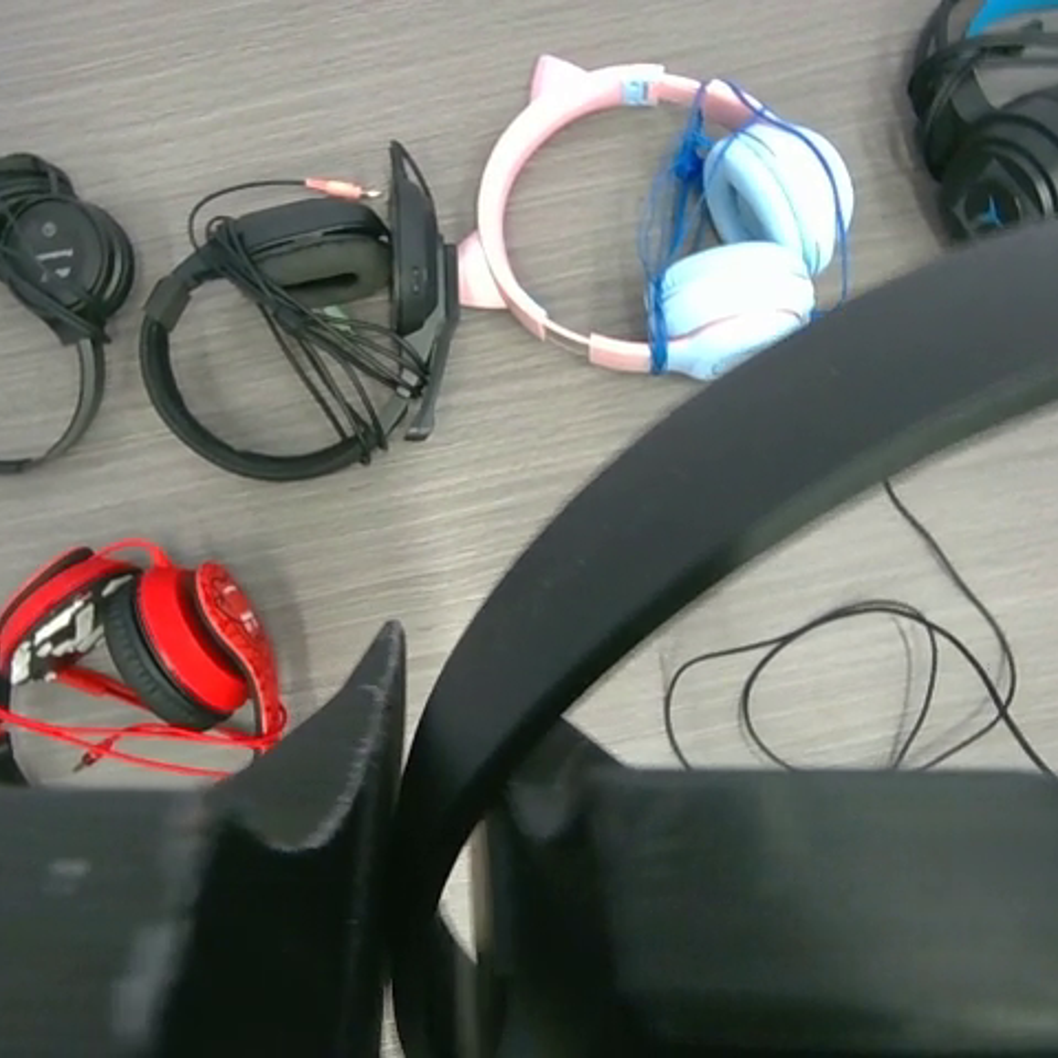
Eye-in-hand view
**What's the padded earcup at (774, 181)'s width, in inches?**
3.3 in wide.

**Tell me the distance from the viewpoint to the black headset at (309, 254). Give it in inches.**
Somewhere near 18.0 in.

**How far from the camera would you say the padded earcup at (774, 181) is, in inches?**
I'd say 17.7 in.

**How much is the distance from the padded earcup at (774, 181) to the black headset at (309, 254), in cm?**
The distance is about 24.8 cm.

